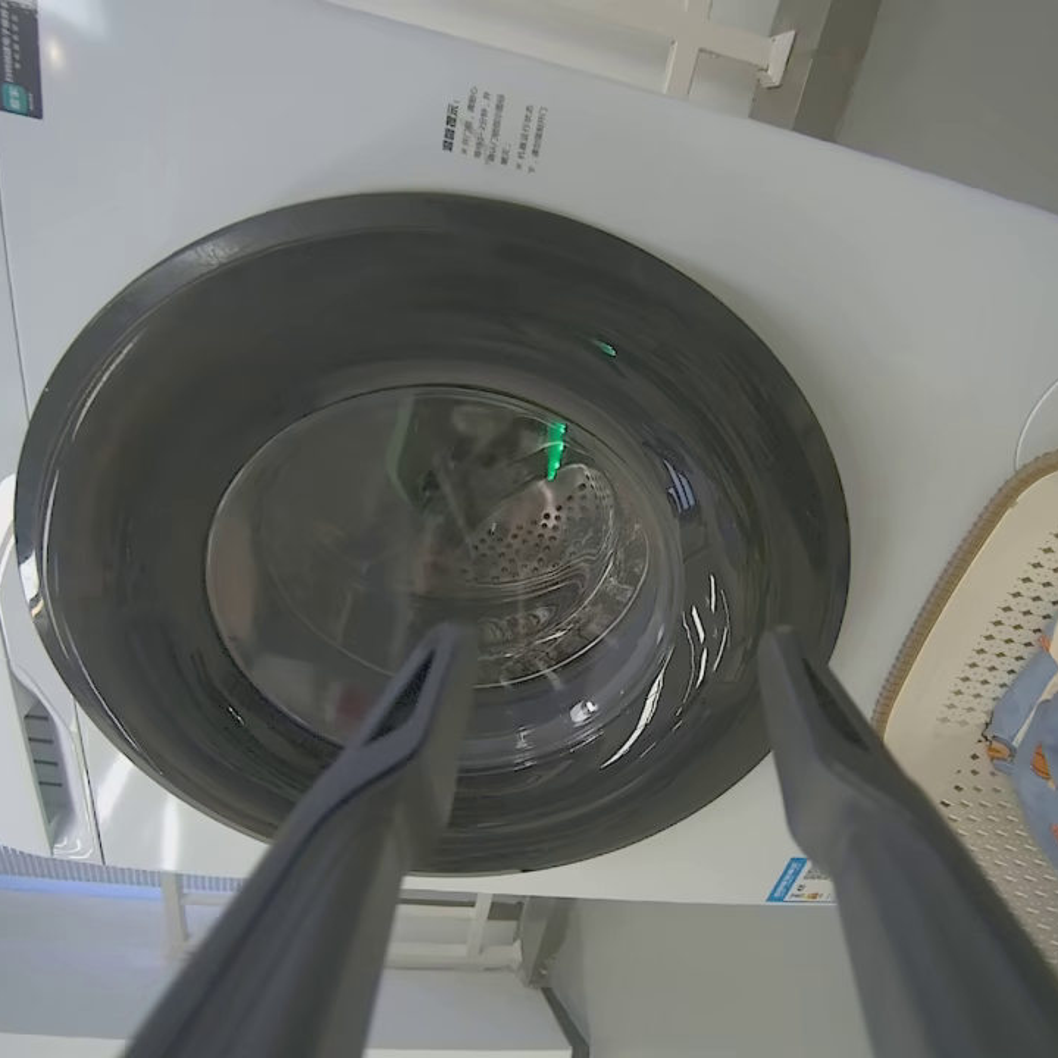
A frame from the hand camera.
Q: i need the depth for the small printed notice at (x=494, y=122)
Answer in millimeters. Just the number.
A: 337
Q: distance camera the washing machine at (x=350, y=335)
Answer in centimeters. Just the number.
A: 35.0
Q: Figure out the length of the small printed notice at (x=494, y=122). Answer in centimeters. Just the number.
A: 4.7
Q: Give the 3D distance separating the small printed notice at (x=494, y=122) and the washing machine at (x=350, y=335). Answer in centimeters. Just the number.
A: 11.9
